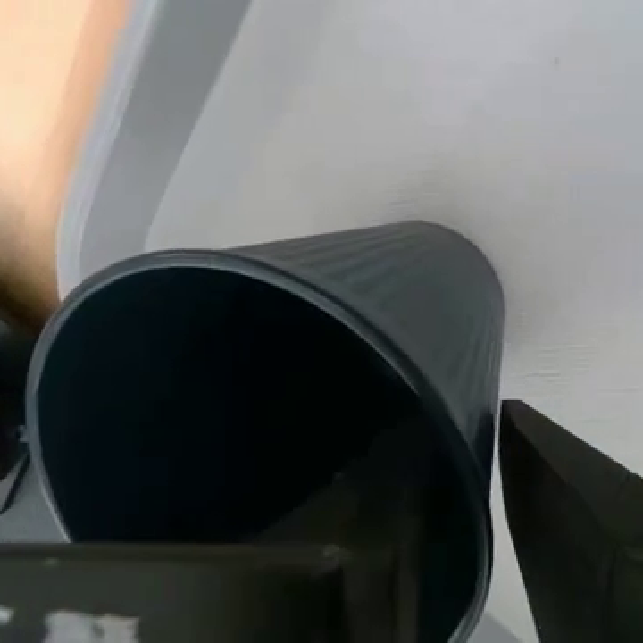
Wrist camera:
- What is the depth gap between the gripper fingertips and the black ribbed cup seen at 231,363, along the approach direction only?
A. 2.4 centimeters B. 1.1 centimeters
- A. 2.4 centimeters
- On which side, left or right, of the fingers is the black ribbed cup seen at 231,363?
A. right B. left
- B. left
